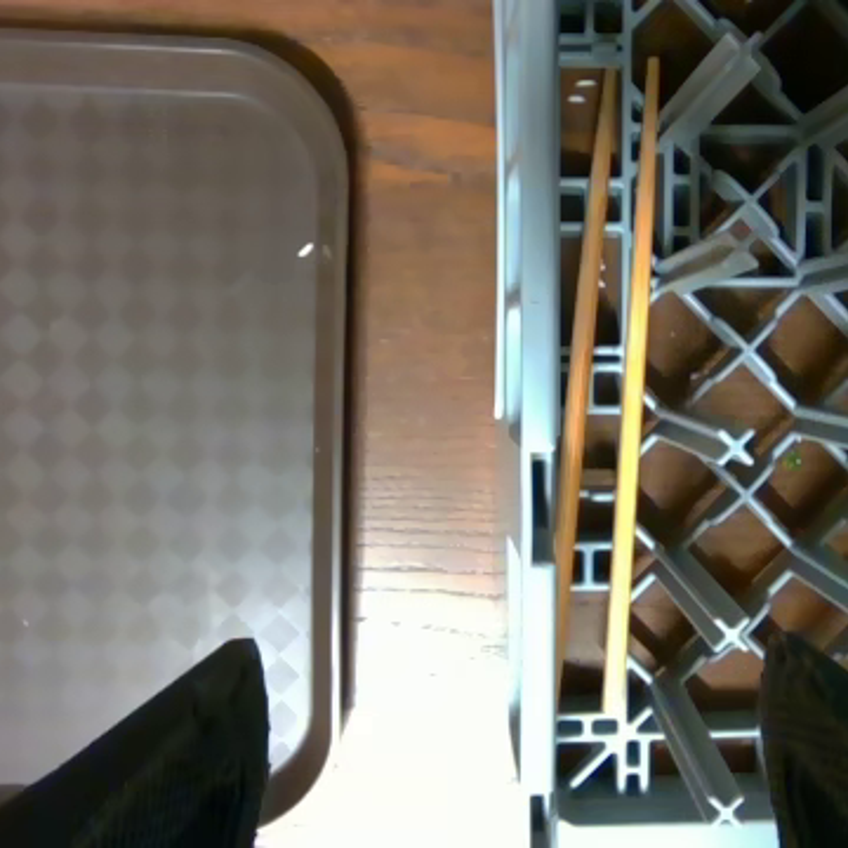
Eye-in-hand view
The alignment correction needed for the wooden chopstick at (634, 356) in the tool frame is 4.1 cm to the right and 2.2 cm down.
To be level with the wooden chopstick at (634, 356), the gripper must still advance 18.7 cm.
